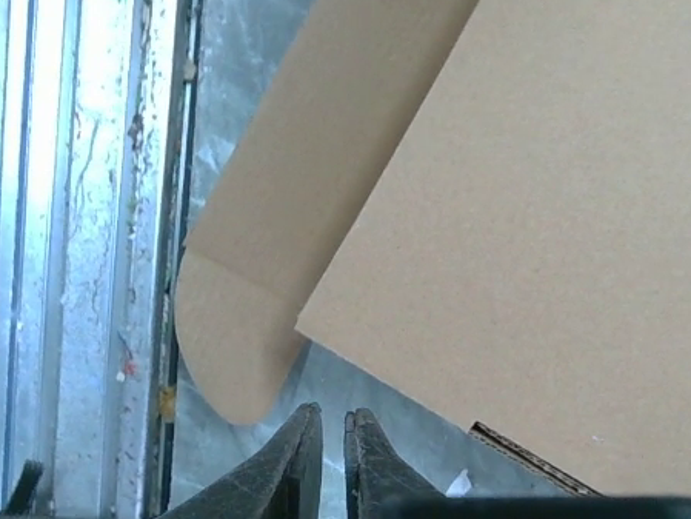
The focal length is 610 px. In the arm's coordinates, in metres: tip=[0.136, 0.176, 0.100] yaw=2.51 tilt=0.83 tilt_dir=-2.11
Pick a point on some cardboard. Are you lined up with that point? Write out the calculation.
Cardboard: pixel (587, 261)
Spot straight below the gripper: (374, 373)
Offset right in the image ≈ 0.065 m
Offset up in the image ≈ 0.039 m
Image right, in the arm's axes = (cos(yaw), sin(yaw)) = (cos(2.51), sin(2.51)) = (-0.807, 0.590)
Image up, in the arm's axes = (-sin(yaw), cos(yaw)) = (-0.590, -0.807)
Move = offset right × image right + offset up × image up = 0.065 × (-0.807, 0.590) + 0.039 × (-0.590, -0.807) = (-0.075, 0.007) m
Goal = tip + move = (0.136, 0.176) + (-0.075, 0.007) = (0.061, 0.183) m
Distance to move = √((-0.075)² + 0.007²) = 0.075 m
Lined up (within 0.02 m)? 0.075 ≥ 0.02, so no
